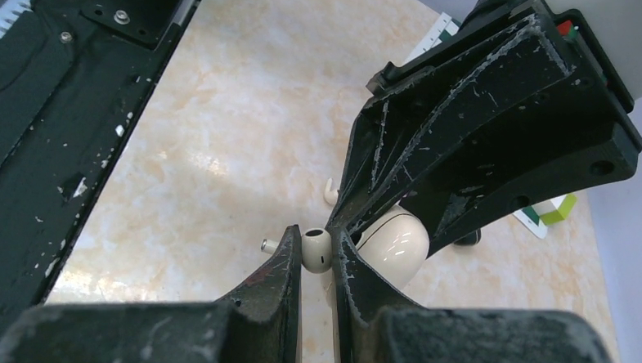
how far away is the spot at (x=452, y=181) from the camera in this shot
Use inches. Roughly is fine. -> 7 in
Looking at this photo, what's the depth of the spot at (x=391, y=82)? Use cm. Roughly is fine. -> 18 cm
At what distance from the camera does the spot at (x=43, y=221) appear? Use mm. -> 272 mm
